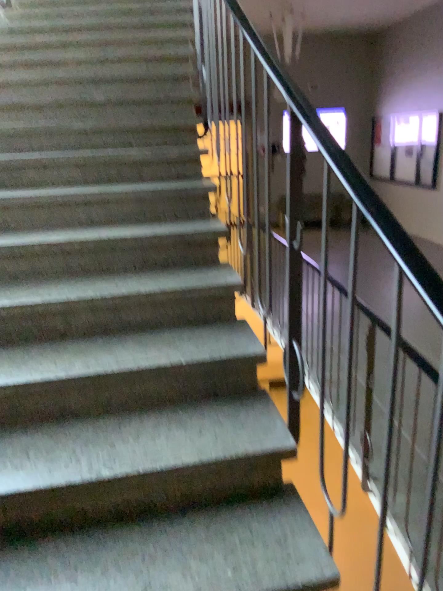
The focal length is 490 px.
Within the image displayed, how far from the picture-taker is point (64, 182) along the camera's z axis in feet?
8.14

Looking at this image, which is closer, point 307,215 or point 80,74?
point 307,215

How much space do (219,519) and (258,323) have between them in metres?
0.66

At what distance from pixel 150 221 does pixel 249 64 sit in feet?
3.14

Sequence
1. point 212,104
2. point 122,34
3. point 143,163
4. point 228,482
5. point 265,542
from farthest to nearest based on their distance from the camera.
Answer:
point 122,34, point 143,163, point 212,104, point 228,482, point 265,542

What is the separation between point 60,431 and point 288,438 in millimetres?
696

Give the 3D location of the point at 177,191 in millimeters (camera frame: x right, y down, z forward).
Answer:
(-222, -503, 2527)

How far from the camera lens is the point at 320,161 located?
114 centimetres

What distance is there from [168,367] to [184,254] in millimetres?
727

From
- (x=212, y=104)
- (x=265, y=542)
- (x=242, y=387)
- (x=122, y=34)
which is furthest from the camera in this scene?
(x=122, y=34)

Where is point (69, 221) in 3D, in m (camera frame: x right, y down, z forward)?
(-0.71, -0.32, 2.29)

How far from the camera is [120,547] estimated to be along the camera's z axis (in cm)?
126

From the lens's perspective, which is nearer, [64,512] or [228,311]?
[64,512]

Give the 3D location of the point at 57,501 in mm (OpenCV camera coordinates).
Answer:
(-424, 551, 1271)

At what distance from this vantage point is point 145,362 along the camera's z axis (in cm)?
162

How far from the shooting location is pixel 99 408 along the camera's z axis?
1582 millimetres

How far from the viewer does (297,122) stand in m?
1.27

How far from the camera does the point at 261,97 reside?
1.51 m

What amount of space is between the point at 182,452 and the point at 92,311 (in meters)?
0.65

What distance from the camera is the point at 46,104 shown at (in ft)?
9.86

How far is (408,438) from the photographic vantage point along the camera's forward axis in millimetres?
2066

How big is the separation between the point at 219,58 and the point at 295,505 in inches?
65.8

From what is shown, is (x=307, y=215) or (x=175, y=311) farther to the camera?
(x=175, y=311)
